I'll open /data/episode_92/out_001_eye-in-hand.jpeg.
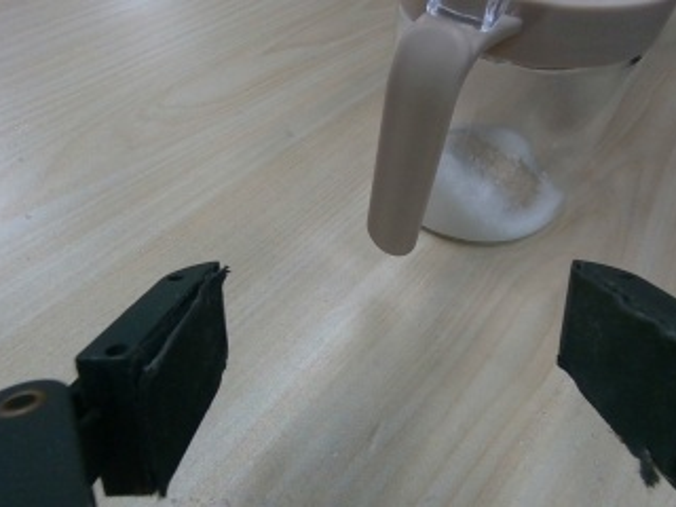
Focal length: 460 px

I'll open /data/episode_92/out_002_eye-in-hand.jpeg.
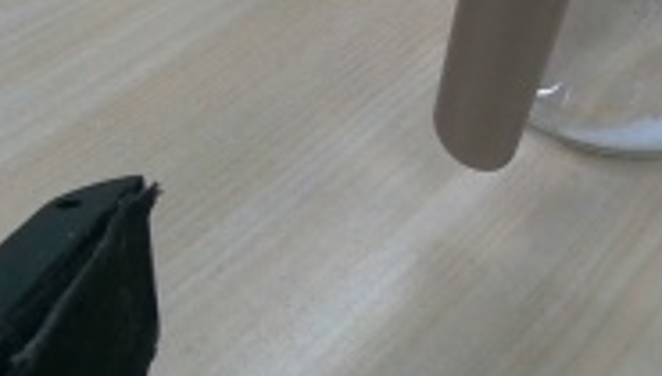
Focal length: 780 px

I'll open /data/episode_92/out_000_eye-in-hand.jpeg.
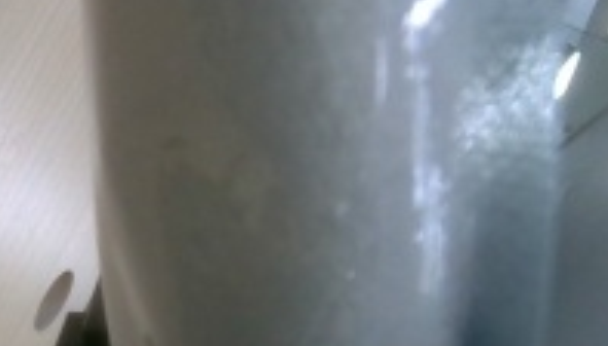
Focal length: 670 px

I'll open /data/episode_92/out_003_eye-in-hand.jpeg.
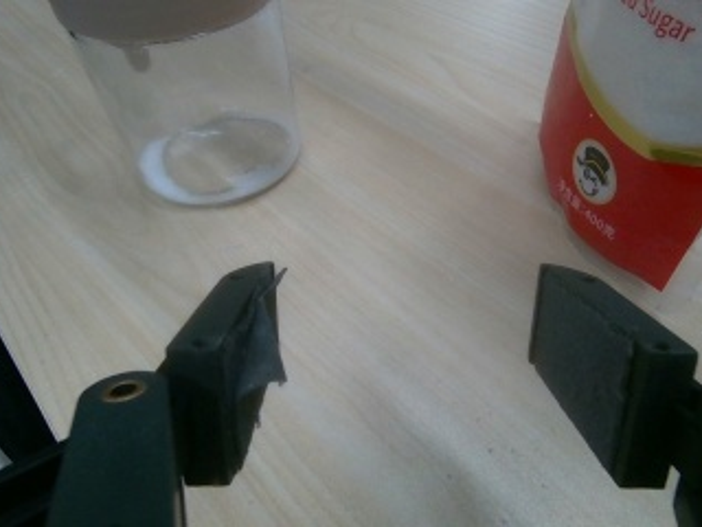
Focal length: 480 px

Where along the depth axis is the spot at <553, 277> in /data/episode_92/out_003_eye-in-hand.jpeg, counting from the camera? The camera is 3.6 in from the spot at <553, 277> in /data/episode_92/out_003_eye-in-hand.jpeg.
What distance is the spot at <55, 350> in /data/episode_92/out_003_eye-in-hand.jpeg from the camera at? Around 6.6 in.
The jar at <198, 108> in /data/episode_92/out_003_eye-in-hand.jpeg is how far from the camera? I'd estimate 7.0 in.
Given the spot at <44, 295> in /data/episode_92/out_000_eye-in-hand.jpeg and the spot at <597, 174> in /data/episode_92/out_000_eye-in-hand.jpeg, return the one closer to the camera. I'd say the spot at <44, 295> in /data/episode_92/out_000_eye-in-hand.jpeg.
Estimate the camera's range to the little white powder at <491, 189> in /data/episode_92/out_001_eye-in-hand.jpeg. It's 6.3 in away.
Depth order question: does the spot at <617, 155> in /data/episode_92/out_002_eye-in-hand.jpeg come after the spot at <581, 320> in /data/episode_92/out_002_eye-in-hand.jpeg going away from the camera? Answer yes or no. yes
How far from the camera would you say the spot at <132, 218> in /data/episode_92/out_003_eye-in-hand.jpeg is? Looks like 8.3 in.
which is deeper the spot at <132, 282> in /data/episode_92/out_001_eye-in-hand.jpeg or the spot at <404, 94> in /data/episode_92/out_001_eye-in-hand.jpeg The farther one is the spot at <132, 282> in /data/episode_92/out_001_eye-in-hand.jpeg.
